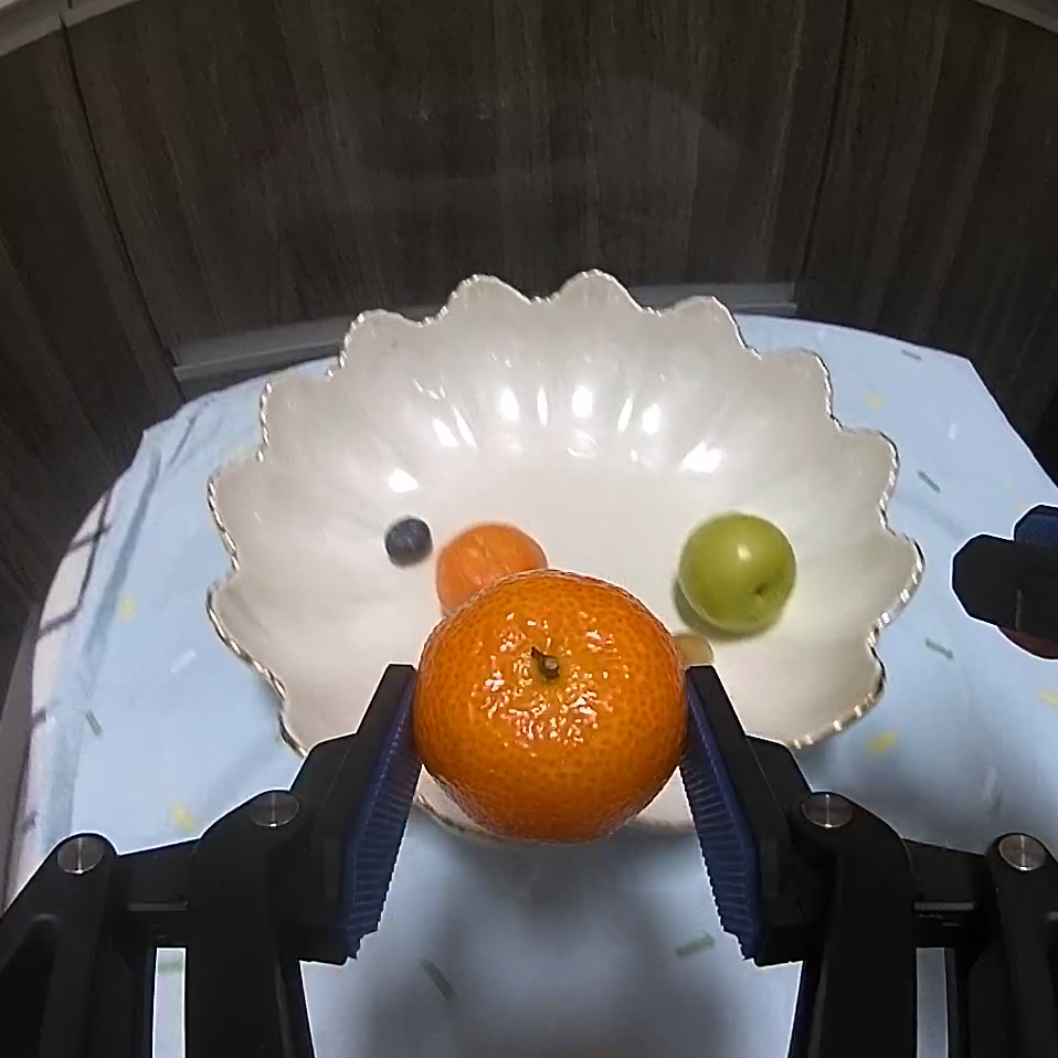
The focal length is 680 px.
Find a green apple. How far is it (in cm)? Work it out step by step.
Position in the image: (737, 563)
Opposite edges: (710, 624), (762, 519)
Apparent size = √((762 - 710)² + (624 - 519)²) = 117 px
Actual size ≈ 4.7 cm
Distance = focal length × actual size / apparent size = 680 × 4.7 / 117 = 27.3 cm
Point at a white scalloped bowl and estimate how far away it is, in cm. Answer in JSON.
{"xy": [590, 420], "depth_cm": 35.6}
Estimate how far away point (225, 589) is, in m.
0.224
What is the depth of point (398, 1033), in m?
0.175
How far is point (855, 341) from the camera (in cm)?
42.2
